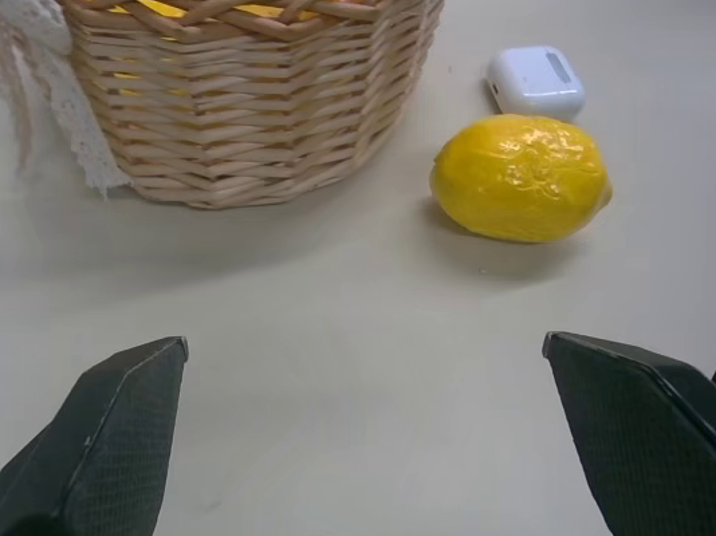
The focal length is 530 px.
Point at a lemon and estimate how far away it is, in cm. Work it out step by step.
Location: (516, 177)
Edge pixels: (431, 178), (608, 178)
Span in the image = 608 - 431 = 177 px
True span ≈ 7.2 cm
Distance = focal length · true span / span in the image = 530 · 7.2 / 177 = 21.6 cm
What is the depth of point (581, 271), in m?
0.245
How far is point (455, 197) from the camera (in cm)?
22.9
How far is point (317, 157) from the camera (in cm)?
23.5
